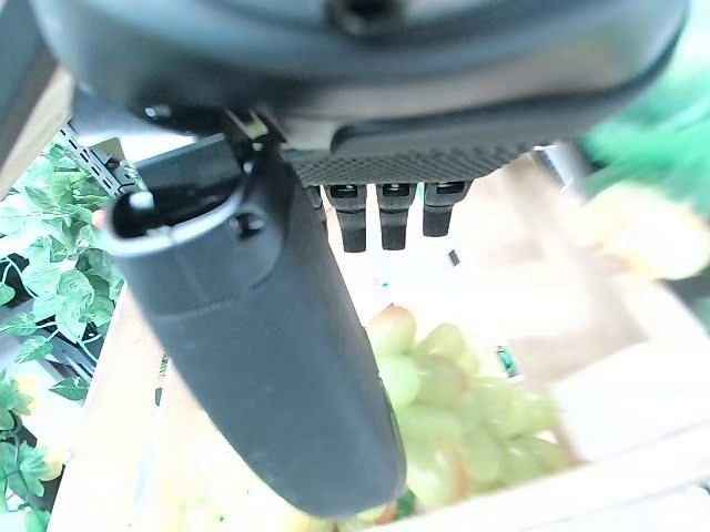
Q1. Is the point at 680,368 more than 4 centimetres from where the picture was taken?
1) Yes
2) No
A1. 1)

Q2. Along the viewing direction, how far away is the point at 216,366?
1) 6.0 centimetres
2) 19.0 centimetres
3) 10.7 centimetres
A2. 1)

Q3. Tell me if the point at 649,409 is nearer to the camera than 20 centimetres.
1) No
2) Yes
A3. 2)

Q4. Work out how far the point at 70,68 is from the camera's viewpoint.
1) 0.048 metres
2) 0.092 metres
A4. 1)

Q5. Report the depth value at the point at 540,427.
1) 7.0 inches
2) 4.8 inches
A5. 2)

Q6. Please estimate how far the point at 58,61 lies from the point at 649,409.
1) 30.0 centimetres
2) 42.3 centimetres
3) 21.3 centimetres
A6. 3)

